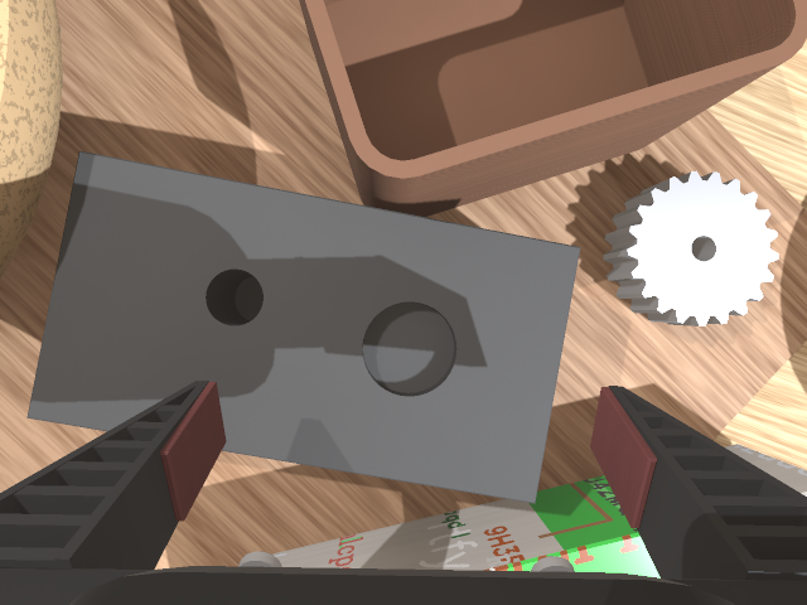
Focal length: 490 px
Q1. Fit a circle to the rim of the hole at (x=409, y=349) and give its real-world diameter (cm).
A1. 3 cm

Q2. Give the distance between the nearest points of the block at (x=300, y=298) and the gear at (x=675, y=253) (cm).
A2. 3 cm

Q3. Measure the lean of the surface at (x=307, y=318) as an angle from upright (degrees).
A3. 90 deg

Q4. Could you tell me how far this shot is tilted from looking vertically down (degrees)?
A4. 3 deg

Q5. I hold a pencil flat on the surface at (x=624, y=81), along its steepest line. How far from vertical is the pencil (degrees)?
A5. 90 deg

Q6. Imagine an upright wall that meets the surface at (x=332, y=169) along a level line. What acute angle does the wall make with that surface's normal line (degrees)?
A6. 0 deg

